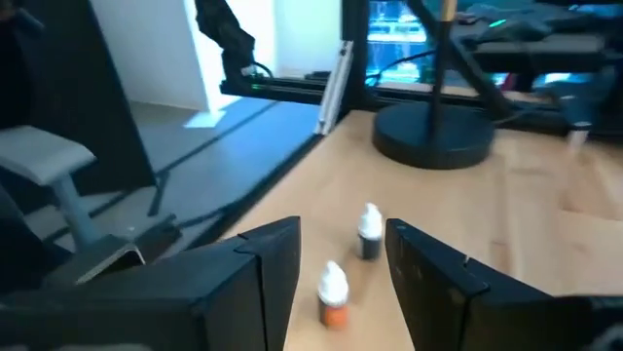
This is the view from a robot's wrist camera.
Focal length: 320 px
1. Check whether the width of the small bottle located at 334,284 is under 0.8 centimeters. (yes/no)
no
